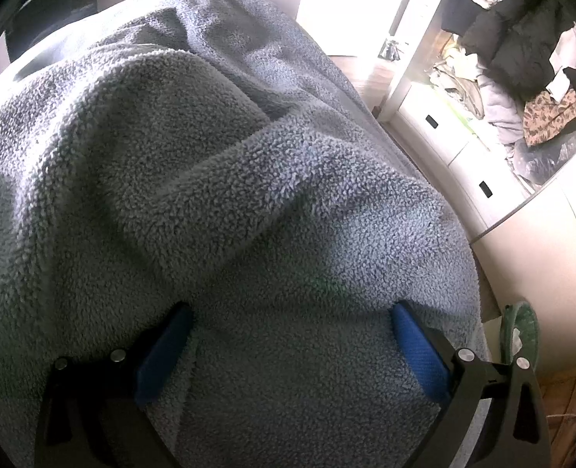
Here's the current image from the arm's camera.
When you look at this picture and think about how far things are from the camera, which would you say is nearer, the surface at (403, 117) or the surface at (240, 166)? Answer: surface at (240, 166)
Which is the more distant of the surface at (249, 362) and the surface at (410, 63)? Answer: surface at (410, 63)
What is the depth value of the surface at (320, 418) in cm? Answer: 8.2
